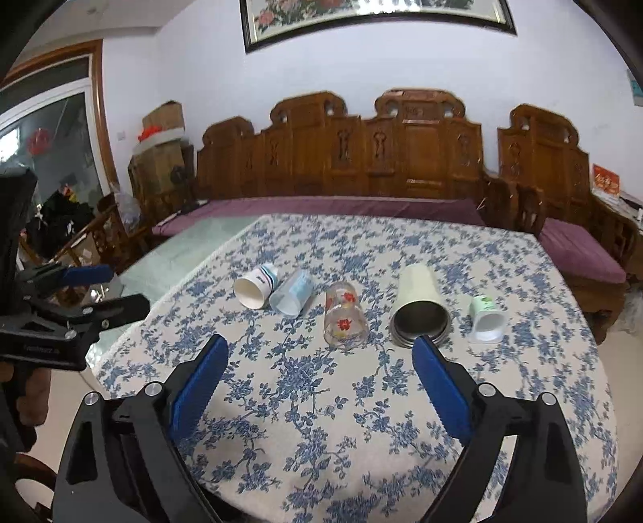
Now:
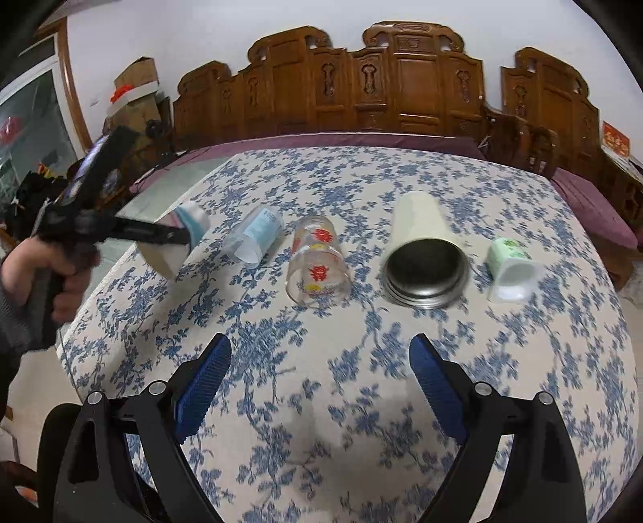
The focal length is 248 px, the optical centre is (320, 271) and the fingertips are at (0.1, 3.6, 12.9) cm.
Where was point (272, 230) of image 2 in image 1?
[308, 290]
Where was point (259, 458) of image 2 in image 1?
[302, 452]
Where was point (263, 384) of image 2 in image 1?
[305, 400]
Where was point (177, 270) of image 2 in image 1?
[224, 315]
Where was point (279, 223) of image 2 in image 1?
[312, 285]
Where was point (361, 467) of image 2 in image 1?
[378, 453]
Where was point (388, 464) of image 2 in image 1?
[397, 451]
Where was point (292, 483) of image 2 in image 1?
[328, 467]
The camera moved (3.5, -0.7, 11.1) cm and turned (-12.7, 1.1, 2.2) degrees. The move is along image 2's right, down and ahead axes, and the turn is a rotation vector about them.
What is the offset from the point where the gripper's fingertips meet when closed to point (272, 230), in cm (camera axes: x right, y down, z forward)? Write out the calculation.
Match in image 1: (308, 290)
Lens distortion: small
Without the rotation = (308, 290) rotated by (12.7, -1.1, -2.2) degrees = (303, 235)
Parallax in x = 303 − 272 = 31 px
Pixels from centre = 303 − 320 = -17 px
Depth = (focal length × move right − pixels from centre × move ahead) / parallax = (248 × 3.5 − (-17) × 11.1) / 31 = (868 − (-188.7)) / 31 = 1056.7 / 31 = 34.1 cm
Right of the camera ≈ -6.8 cm
Down from the camera ≈ -5.8 cm
From the fingertips = (right, down, depth) − fingertips = (-6.8, -5.8, 34.1) − (0.1, 3.6, 12.9) = (-6.9, -9.4, 21.2) cm
Between the fingers? no
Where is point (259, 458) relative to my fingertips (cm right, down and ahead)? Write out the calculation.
Match in image 1: (302, 452)
Lens distortion: large, but it has little effect on this depth
Without the rotation = (302, 452) rotated by (12.7, -1.1, -2.2) degrees = (305, 379)
Parallax in y = 379 − 458 = -79 px
Pixels from centre = 379 − 271 = 108 px
Depth = (focal length × move down − pixels from centre × move ahead) / parallax = (248 × (-0.7) − 108 × 11.1) / (-79) = (-173.6 − 1198.8) / (-79) = -1372.4 / (-79) = 17.4 cm
Right of the camera ≈ -5.6 cm
Down from the camera ≈ 17.2 cm
From the fingertips = (right, down, depth) − fingertips = (-5.6, 17.2, 17.4) − (0.1, 3.6, 12.9) = (-5.7, 13.6, 4.5) cm
Between the fingers? no
